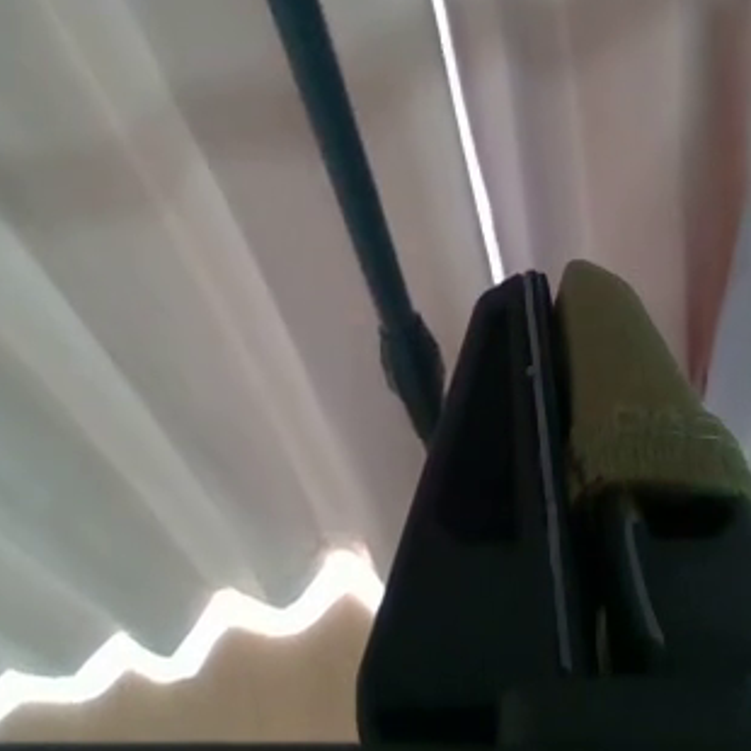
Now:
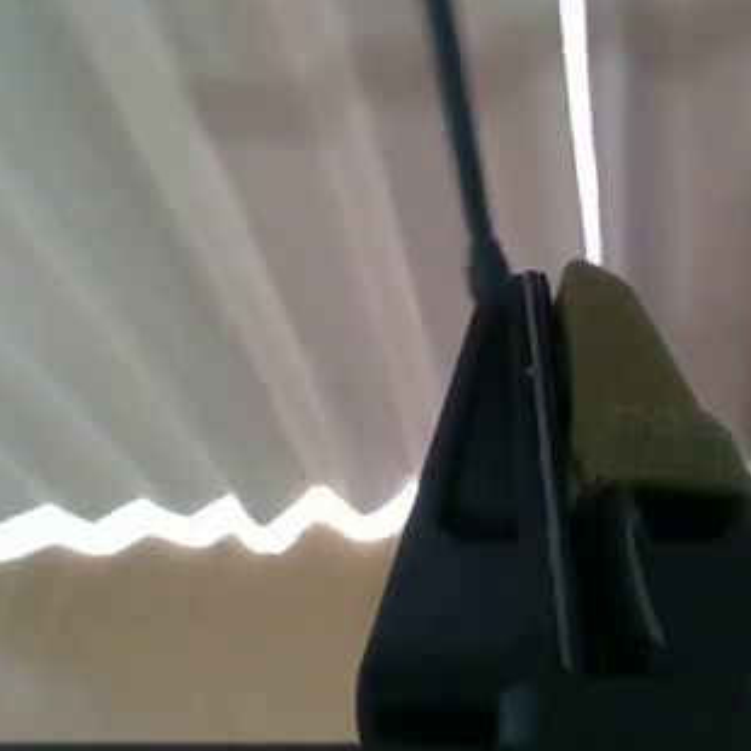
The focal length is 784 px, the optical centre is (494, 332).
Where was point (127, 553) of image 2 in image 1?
[1, 728]
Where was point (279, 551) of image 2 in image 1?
[191, 673]
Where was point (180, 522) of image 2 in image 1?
[62, 681]
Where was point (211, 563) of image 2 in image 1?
[112, 708]
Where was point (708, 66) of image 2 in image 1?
[602, 55]
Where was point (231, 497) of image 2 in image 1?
[119, 633]
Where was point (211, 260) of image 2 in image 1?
[42, 374]
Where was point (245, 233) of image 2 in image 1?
[80, 335]
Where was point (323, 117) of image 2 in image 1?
[153, 179]
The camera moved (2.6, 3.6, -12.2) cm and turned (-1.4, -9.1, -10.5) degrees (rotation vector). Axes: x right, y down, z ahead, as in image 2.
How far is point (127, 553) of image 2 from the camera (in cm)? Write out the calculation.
Same point in image 1: (1, 728)
Lens distortion: too large to triangulate
Depth by eye ≈ 135.5 cm
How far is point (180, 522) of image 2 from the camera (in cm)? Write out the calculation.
Same point in image 1: (62, 681)
Lens distortion: too large to triangulate
Depth by eye ≈ 128.3 cm
